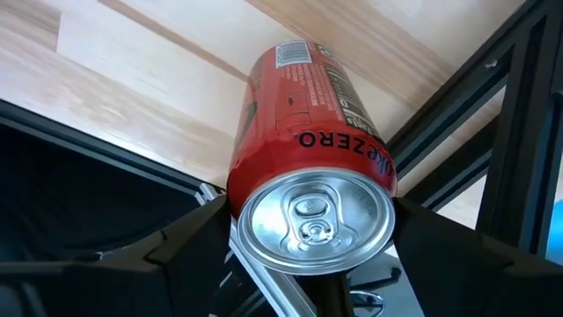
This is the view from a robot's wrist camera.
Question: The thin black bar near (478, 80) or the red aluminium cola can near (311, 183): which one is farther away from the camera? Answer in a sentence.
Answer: Seen from the camera, of the thin black bar near (478, 80) and the red aluminium cola can near (311, 183) the further one is the thin black bar.

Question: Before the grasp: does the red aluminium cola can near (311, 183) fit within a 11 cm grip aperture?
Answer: Yes.

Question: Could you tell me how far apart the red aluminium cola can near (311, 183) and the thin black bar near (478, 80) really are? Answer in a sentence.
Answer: A string stretched from the red aluminium cola can near (311, 183) to the thin black bar near (478, 80) would measure 158 mm.

